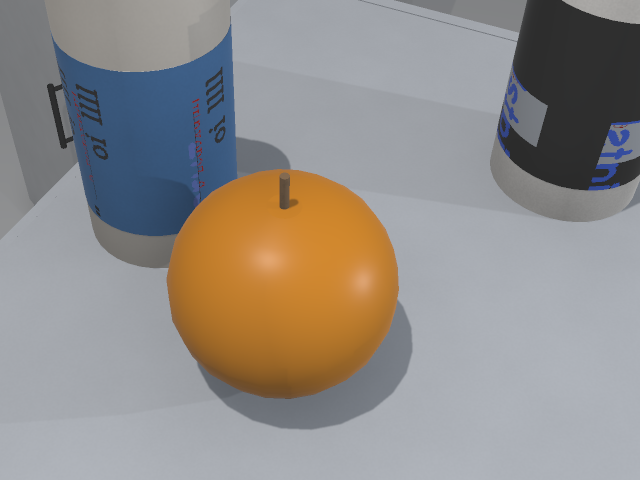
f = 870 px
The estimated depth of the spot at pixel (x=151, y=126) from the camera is 9.4 inches.
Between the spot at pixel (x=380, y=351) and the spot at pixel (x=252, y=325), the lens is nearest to the spot at pixel (x=252, y=325).
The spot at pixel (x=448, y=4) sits 108.2 inches from the camera.
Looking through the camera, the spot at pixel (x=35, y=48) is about 59.1 inches away.
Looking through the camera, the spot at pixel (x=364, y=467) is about 9.2 inches away.
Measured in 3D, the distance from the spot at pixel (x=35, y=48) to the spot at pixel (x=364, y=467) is 55.8 inches.
